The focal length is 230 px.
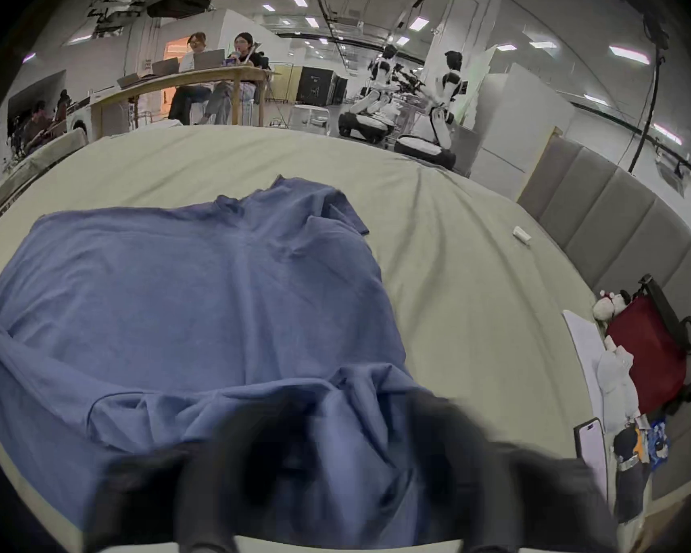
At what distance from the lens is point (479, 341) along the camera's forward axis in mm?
185

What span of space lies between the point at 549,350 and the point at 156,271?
0.428 meters

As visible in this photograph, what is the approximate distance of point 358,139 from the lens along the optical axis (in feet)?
9.515

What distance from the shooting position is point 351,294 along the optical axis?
165mm

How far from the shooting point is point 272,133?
1.831 ft

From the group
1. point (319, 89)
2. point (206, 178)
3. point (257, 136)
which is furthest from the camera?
point (319, 89)

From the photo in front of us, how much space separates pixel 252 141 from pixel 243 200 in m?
0.335

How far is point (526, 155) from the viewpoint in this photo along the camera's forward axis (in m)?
1.925

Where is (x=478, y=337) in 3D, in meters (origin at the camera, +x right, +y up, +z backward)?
(0.126, -0.057, -0.189)

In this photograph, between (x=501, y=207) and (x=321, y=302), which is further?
(x=501, y=207)

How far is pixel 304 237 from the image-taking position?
201mm

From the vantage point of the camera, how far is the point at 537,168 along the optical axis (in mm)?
602

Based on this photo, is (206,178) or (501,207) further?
(501,207)

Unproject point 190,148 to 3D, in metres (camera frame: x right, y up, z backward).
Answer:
(-0.353, 0.293, -0.393)

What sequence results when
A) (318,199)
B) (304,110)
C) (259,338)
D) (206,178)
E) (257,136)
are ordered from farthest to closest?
(304,110) → (257,136) → (206,178) → (318,199) → (259,338)

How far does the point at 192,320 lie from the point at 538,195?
3.225 feet

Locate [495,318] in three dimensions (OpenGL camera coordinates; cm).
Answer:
(16.4, -4.5, -21.3)

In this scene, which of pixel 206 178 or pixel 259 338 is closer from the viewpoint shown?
pixel 259 338

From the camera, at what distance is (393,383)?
0.364 ft

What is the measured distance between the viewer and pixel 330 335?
0.149m

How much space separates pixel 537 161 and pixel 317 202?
0.916 metres

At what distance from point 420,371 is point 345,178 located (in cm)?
33.5

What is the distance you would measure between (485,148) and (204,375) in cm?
302.8
